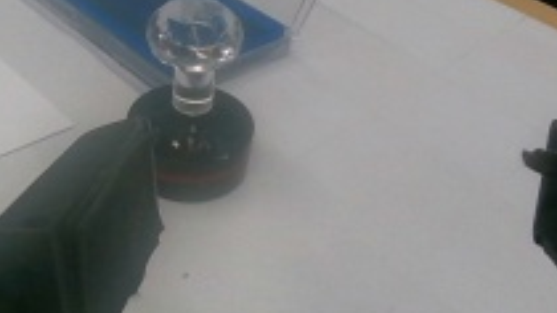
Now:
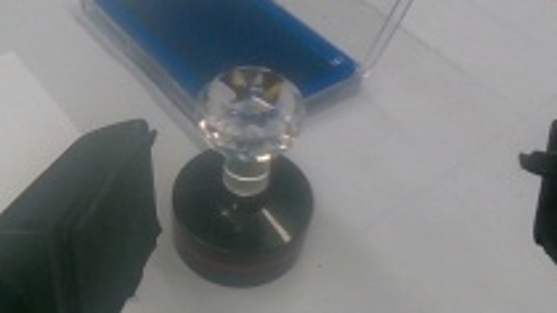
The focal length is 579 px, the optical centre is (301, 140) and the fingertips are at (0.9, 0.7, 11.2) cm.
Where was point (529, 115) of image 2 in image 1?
[440, 71]
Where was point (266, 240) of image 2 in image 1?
[214, 157]
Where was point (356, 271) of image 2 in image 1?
[297, 188]
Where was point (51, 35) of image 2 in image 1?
out of view
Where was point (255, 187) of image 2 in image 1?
[202, 108]
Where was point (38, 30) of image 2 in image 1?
out of view
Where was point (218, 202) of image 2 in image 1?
[174, 138]
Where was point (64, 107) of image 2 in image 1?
[18, 70]
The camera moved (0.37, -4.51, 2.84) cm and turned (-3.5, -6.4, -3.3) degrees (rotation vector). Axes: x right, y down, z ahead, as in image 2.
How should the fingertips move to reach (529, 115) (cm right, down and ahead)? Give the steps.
Match in image 1: (440, 71)
Lens distortion: small
Without the rotation = (440, 71) rotated by (3.5, 6.4, 3.3) degrees = (517, 42)
Disparity in y = 42 - 115 = -73 px
Pixels from centre = 42 - 140 = -98 px
Depth = (focal length × move down - pixels from centre × move ahead) / disparity = (579 × (-4.51) - (-98) × 2.84) / (-73) = (-2611.29 - (-278.32)) / (-73) = -2332.97 / (-73) = 32.0 cm
Right of the camera = (x - centre x) × depth / focal length = (529 - 301) × 32.0 / 579 = 12.6 cm
Down from the camera = (y - centre y) × depth / focal length = (115 - 140) × 32.0 / 579 = -1.4 cm
From the fingertips = (right, down, depth) - fingertips = (12.6, -1.4, 32.0) - (0.9, 0.7, 11.2) = (11.7, -2.1, 20.8) cm
Between the fingers? no
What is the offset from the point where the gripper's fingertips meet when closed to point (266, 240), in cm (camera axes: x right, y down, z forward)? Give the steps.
Match in image 1: (214, 157)
Lens distortion: small
Without the rotation = (214, 157) rotated by (3.5, 6.4, 3.3) degrees = (279, 118)
Disparity in y = 118 - 240 = -122 px
Pixels from centre = 118 - 140 = -22 px
Depth = (focal length × move down - pixels from centre × move ahead) / disparity = (579 × (-4.51) - (-22) × 2.84) / (-122) = (-2611.29 - (-62.48)) / (-122) = -2548.81 / (-122) = 20.9 cm
Right of the camera = (x - centre x) × depth / focal length = (266 - 301) × 20.9 / 579 = -1.3 cm
Down from the camera = (y - centre y) × depth / focal length = (240 - 140) × 20.9 / 579 = 3.6 cm
From the fingertips = (right, down, depth) - fingertips = (-1.3, 3.6, 20.9) - (0.9, 0.7, 11.2) = (-2.2, 2.9, 9.7) cm
Between the fingers? no
